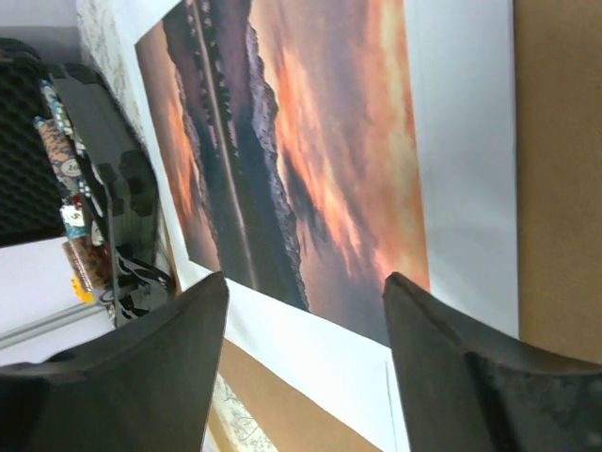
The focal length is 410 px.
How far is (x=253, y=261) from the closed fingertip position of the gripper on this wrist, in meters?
0.147

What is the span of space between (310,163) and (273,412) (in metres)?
0.240

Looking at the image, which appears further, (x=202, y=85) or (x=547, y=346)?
(x=202, y=85)

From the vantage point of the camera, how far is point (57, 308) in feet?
3.280

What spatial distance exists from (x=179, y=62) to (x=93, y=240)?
30.0cm

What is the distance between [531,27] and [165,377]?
0.131 meters

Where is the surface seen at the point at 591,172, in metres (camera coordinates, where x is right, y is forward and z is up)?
(0.081, 0.111, 0.015)

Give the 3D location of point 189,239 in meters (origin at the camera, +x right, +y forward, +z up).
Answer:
(-0.106, 0.387, -0.013)

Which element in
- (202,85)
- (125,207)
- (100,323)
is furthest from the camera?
(100,323)

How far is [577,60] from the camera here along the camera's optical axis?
0.106 m

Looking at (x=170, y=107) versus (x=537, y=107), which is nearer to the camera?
(x=537, y=107)

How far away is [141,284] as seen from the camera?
0.504 metres

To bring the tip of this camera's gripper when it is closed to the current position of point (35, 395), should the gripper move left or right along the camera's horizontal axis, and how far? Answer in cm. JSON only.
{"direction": "left", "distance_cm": 3.2}

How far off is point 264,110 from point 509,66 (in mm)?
137

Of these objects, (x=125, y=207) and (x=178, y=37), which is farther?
(x=125, y=207)

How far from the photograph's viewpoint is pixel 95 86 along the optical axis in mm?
455

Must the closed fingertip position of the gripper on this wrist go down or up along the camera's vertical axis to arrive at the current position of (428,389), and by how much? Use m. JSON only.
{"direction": "down", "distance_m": 0.019}

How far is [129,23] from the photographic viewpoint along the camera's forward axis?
356 millimetres

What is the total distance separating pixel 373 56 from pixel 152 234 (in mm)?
371

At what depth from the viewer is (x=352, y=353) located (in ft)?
0.743

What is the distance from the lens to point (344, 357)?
0.766 feet

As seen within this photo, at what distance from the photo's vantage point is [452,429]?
0.079m

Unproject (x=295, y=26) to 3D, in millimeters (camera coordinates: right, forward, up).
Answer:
(-2, 190, 93)

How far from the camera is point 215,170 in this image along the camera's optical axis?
0.298m

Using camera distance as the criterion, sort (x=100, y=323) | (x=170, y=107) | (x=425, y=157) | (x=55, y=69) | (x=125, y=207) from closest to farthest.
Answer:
(x=425, y=157)
(x=170, y=107)
(x=125, y=207)
(x=55, y=69)
(x=100, y=323)

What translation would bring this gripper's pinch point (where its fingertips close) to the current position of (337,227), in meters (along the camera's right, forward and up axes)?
(0.017, 0.057, 0.019)

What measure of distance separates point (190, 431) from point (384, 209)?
11.4 cm
